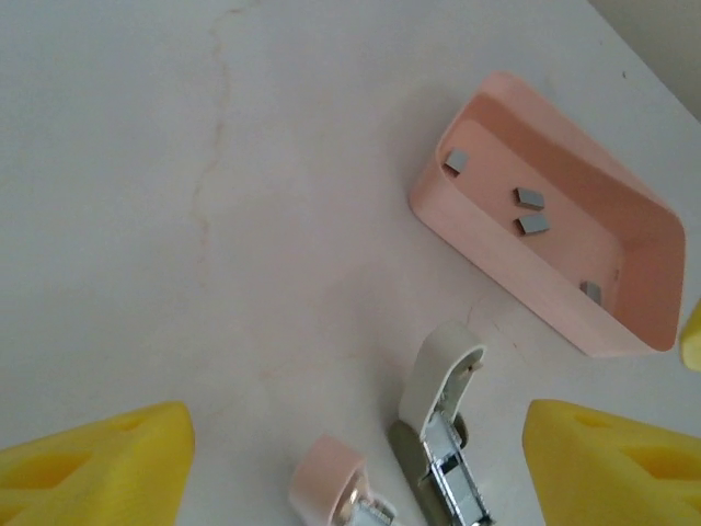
Can you tell how far the pale table near (163,164) is from the camera? Answer in a sentence.
Answer:
The distance between the lens and the pale table near (163,164) is 217 millimeters.
Now determine: pixel (388,441) or the shallow pink plastic tray near (492,261), which is farther from the camera? Answer in a sentence.
Answer:
As for pixel (388,441) and the shallow pink plastic tray near (492,261), the farther away is the shallow pink plastic tray near (492,261).
Compute the depth of pixel (50,464) in camera coordinates. Tell me briefly.
Answer:
The z-distance from the camera to pixel (50,464) is 71 millimeters.
Report the depth value at pixel (110,376). Tell me briefly.
Answer:
In camera coordinates, pixel (110,376) has a depth of 171 millimeters.
Let me know the depth of pixel (301,500). Tell me briefly.
Answer:
Pixel (301,500) sits 125 millimeters from the camera.
Camera distance of pixel (248,242)? Tell me briefly.
Answer:
Pixel (248,242) has a depth from the camera of 218 millimeters.
camera to pixel (670,289) longer than camera to pixel (271,194)? Return a boolean.
Answer:
True
How much distance lies between the shallow pink plastic tray near (492,261) and the pale table near (163,164), point to point? Answer in a sentence.
Answer:
A straight line from the shallow pink plastic tray near (492,261) to the pale table near (163,164) would be 189 millimeters long.
